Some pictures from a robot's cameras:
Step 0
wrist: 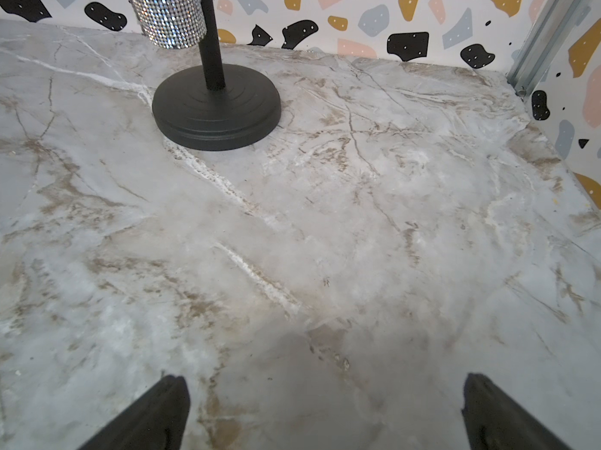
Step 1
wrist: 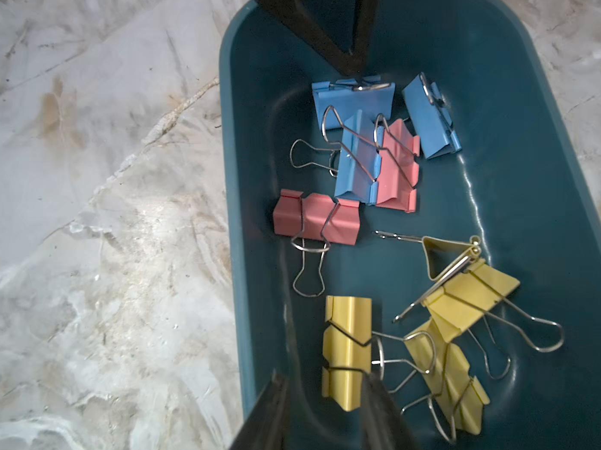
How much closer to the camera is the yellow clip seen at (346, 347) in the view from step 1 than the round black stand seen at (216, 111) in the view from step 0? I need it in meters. 0.082 m
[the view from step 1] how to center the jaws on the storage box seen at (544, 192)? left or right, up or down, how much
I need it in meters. 0.114 m to the right / 0.034 m up
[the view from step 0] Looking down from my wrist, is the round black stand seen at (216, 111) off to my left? yes
